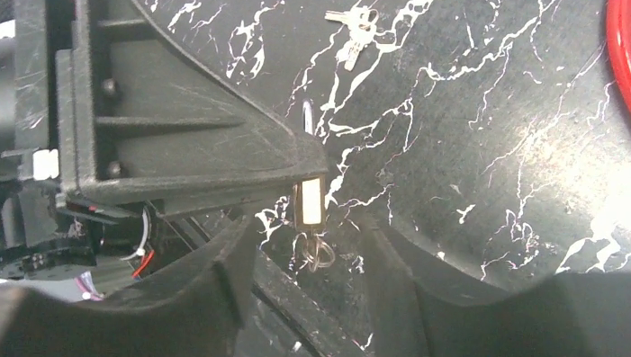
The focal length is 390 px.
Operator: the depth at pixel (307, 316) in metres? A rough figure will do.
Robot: Looks like 0.33 m.
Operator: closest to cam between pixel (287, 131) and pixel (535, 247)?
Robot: It's pixel (287, 131).
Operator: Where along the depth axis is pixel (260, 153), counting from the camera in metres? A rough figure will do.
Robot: Looks like 0.14 m.
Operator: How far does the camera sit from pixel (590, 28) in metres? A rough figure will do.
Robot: Depth: 0.25 m.
